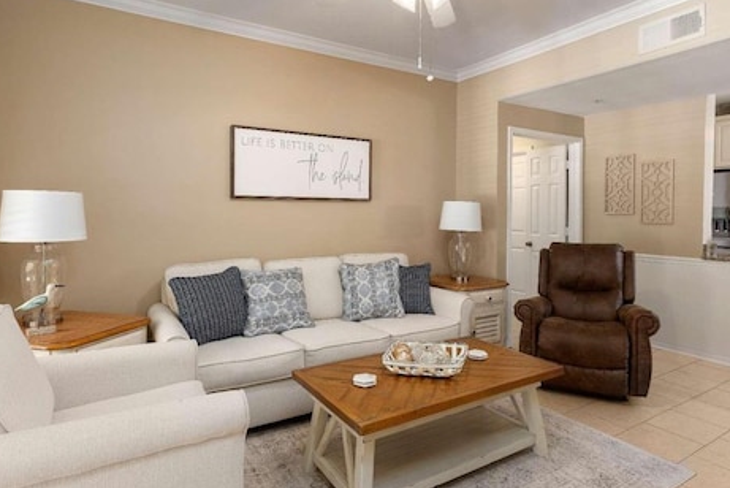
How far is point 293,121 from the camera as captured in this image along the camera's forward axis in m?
3.82

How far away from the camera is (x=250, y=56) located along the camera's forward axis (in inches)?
144

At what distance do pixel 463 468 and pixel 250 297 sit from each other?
5.60ft

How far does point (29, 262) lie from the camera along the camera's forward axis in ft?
8.34

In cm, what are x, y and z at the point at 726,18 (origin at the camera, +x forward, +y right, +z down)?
(272, 204, -127)

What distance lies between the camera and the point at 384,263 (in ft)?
12.3

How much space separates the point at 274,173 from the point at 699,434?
10.7ft

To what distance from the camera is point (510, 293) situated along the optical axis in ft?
16.4

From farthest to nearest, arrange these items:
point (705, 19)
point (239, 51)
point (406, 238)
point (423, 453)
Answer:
point (406, 238) > point (239, 51) > point (705, 19) > point (423, 453)

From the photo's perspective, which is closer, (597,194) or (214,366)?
(214,366)

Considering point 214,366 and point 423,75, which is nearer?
point 214,366

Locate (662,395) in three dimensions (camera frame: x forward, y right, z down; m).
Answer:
(3.20, 2.07, 1.05)

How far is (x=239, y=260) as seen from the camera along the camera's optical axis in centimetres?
342

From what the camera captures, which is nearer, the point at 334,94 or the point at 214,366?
the point at 214,366

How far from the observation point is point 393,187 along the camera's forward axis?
171 inches

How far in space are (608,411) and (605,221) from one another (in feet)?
8.30

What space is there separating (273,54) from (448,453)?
9.97ft

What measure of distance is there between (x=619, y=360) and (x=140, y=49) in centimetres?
369

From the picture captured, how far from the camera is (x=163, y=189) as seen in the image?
3.37 metres

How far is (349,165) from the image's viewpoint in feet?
13.3

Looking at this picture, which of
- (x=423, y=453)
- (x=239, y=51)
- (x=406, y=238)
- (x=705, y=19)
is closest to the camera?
(x=423, y=453)

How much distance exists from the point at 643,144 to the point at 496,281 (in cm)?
203

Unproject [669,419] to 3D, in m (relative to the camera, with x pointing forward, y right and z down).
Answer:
(2.81, 1.87, 1.08)
